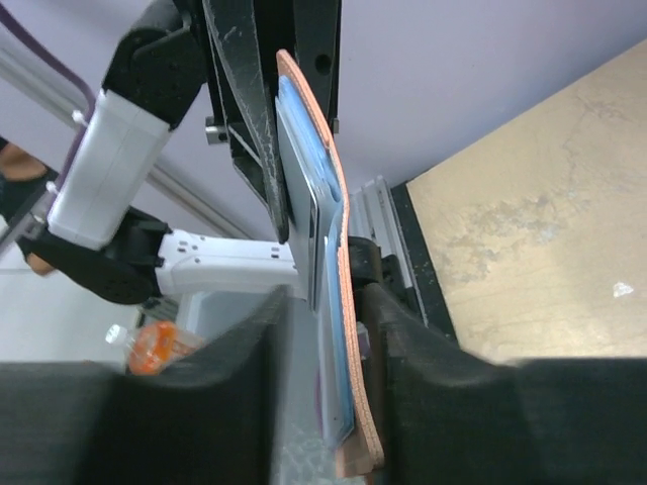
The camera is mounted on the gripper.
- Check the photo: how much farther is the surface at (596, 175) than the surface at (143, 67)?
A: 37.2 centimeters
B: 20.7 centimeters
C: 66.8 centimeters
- B
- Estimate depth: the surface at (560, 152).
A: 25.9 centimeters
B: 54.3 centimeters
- B
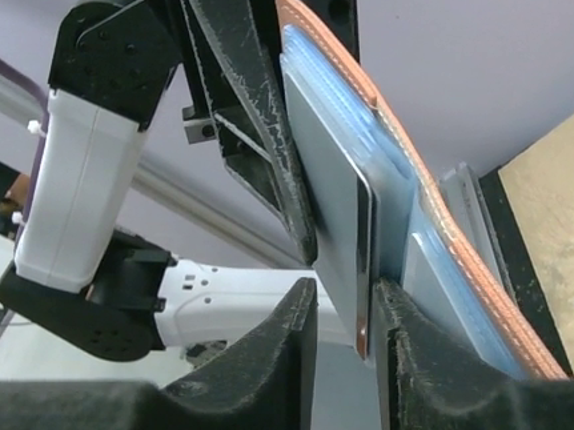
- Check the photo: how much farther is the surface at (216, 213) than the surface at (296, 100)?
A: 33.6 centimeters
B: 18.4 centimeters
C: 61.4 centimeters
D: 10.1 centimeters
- C
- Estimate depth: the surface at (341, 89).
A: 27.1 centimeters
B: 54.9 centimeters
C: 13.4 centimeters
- C
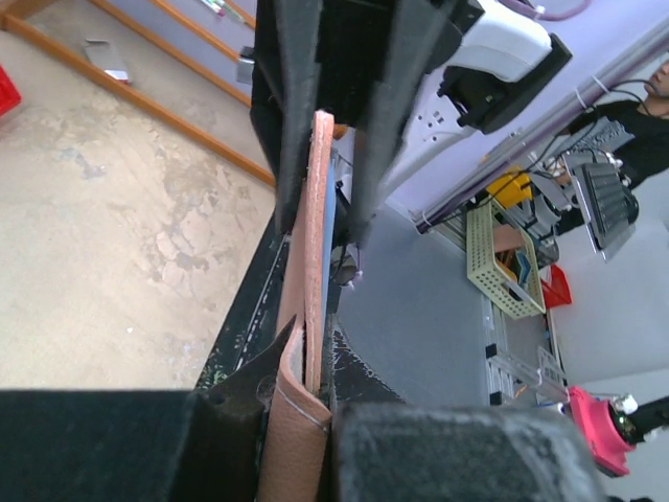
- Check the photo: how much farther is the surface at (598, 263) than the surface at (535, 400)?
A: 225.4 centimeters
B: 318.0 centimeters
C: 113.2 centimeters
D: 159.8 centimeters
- A
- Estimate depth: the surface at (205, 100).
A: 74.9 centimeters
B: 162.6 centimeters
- A
